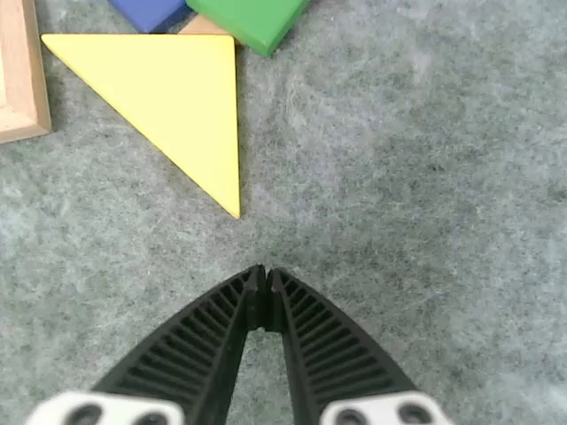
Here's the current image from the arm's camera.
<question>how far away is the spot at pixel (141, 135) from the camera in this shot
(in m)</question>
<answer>That's 0.146 metres.</answer>
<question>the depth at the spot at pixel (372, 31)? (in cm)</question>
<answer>About 15.5 centimetres.</answer>
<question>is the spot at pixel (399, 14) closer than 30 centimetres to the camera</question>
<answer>yes</answer>
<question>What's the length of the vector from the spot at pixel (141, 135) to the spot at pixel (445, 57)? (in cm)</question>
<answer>Best guess: 11.9 centimetres.</answer>
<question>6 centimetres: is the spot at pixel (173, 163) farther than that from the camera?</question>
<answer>yes</answer>
